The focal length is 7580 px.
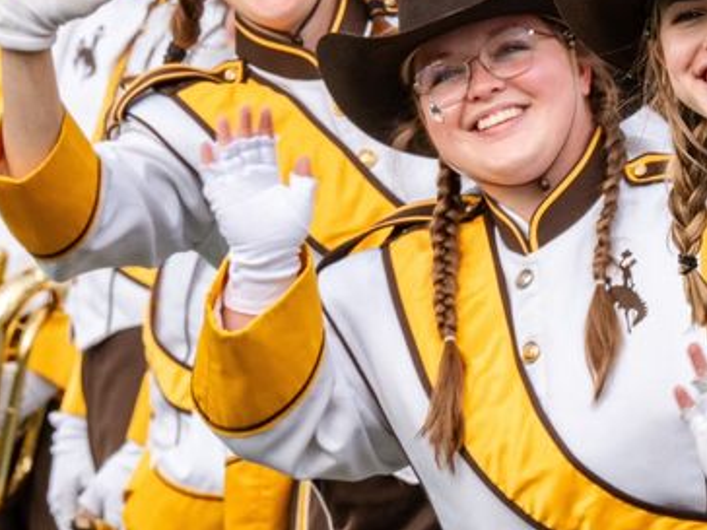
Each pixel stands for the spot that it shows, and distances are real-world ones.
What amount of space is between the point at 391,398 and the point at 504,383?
365 mm

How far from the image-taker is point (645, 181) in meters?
9.81

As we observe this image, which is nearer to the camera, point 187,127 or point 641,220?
point 641,220

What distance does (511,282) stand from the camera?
9.77 metres

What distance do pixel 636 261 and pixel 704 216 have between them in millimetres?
154

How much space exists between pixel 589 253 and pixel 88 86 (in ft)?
13.2

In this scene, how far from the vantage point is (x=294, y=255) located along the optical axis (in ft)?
32.4

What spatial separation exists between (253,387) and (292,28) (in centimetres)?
221

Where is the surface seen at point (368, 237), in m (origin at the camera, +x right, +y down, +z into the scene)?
(0.02, -0.04, 10.19)

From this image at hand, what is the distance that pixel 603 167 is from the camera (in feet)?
32.3

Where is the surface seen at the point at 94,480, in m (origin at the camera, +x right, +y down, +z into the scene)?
(-0.45, 0.38, 13.24)

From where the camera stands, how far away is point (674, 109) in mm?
9603

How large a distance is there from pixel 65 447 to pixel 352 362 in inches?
157

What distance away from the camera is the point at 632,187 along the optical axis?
386 inches

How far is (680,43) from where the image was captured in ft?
31.5

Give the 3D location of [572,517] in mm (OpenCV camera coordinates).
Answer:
(271, 313, 9397)

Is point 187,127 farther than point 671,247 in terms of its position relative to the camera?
Yes

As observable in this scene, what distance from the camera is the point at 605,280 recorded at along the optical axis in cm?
953

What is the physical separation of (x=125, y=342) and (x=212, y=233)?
6.72 ft

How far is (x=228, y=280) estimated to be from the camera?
986 centimetres
